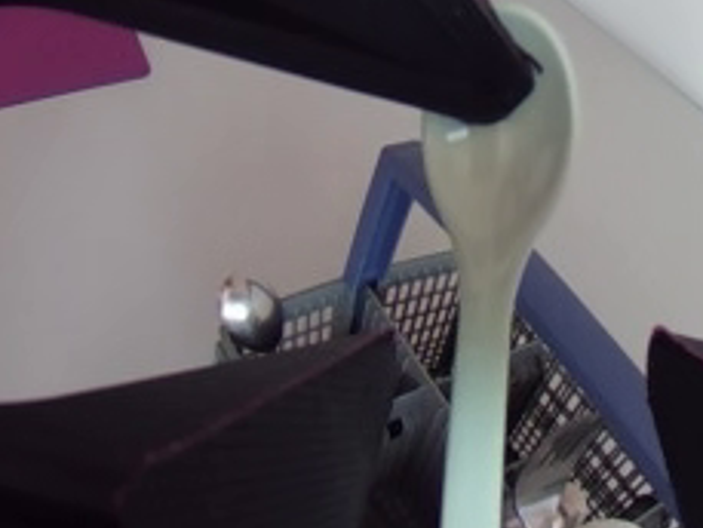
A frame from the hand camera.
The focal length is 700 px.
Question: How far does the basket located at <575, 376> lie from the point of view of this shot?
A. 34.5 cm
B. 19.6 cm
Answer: B.

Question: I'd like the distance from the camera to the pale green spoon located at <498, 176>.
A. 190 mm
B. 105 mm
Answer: B.

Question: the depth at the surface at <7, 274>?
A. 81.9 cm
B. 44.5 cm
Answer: B.

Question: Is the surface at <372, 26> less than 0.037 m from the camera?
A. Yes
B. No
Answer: B.

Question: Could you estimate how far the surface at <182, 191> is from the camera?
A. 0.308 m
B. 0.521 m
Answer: B.

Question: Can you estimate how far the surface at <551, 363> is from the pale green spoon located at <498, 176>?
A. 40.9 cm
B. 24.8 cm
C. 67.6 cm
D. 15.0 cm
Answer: B.

